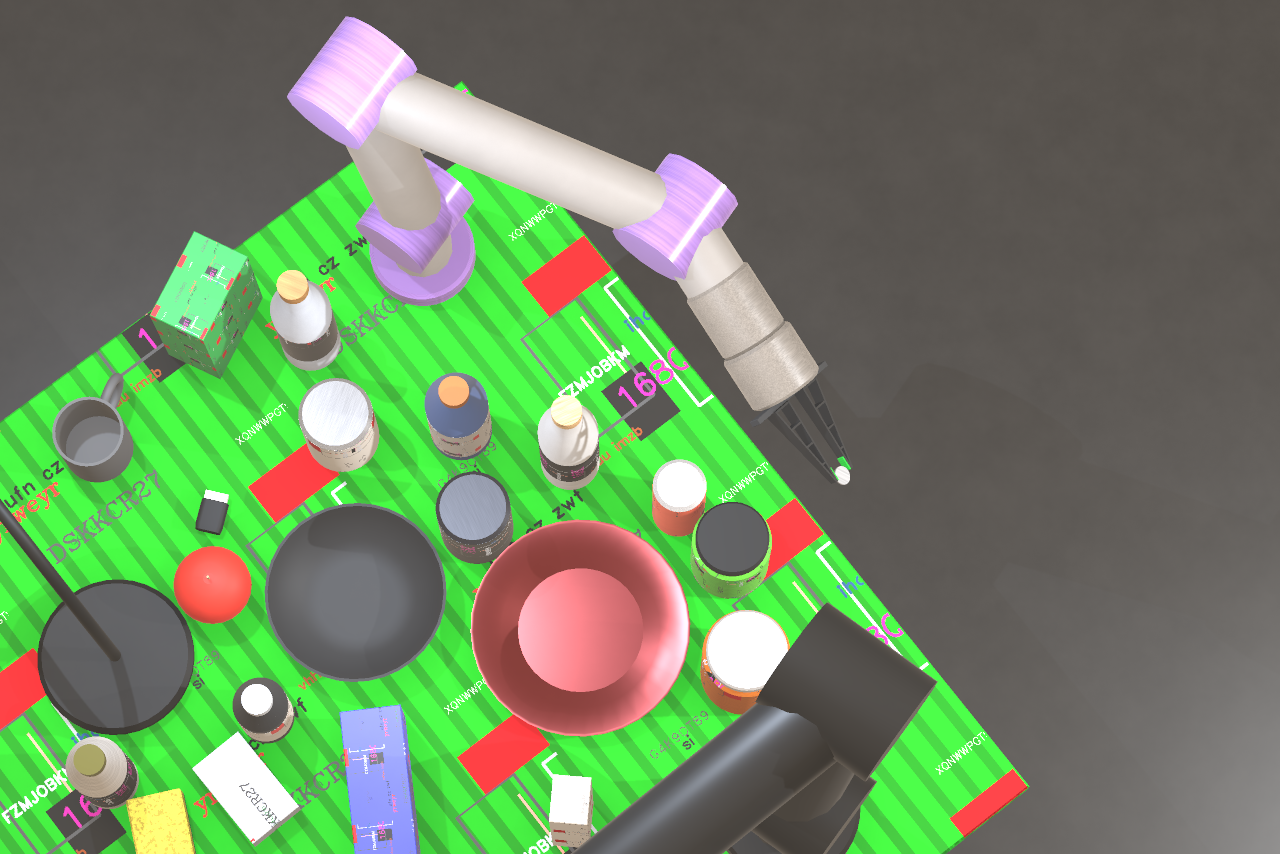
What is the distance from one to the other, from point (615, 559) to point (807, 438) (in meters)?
0.339

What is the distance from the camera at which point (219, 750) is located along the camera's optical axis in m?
3.849

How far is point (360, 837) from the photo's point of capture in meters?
3.770

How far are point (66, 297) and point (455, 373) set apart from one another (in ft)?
3.073

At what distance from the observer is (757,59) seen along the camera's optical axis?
184.40 inches

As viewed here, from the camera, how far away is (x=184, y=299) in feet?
12.498

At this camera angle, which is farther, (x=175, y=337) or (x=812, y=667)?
(x=175, y=337)

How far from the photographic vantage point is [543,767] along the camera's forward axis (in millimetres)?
3873

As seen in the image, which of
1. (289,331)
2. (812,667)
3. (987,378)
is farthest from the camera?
(987,378)

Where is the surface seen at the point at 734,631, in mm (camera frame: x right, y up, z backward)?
(92, -199, -3760)

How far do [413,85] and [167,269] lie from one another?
46.73 inches

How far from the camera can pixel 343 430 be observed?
3.836 meters

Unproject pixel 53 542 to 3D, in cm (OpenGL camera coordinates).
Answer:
(-59.5, -11.7, -392.3)

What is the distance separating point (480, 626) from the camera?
3.887 metres

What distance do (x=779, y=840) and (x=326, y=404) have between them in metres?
0.632

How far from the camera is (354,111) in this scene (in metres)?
3.468

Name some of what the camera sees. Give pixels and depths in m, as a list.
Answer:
- box (206, 305): 3.808 m

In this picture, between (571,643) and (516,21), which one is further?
(516,21)
